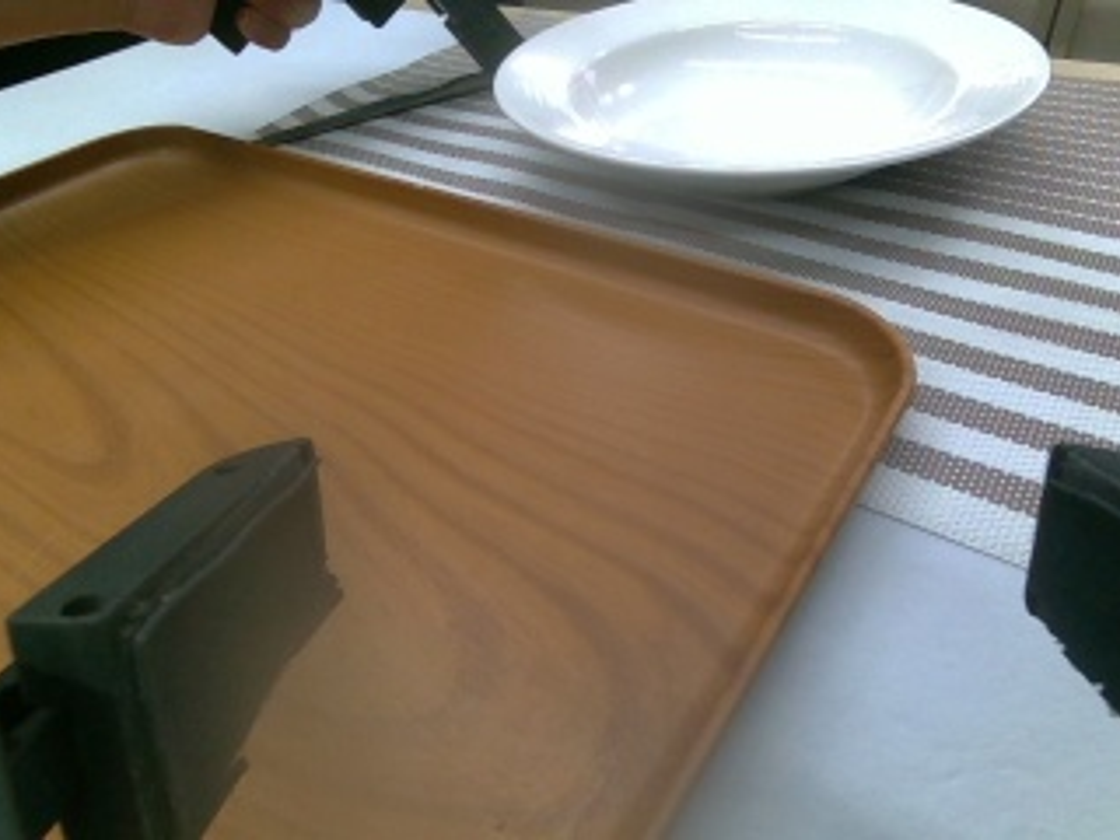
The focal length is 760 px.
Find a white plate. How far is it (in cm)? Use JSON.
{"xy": [722, 96], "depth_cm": 34.7}
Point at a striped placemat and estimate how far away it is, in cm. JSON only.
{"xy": [1097, 260], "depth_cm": 23.9}
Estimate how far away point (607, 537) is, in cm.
17.3
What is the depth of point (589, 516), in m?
0.18
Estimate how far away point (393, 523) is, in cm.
18.1
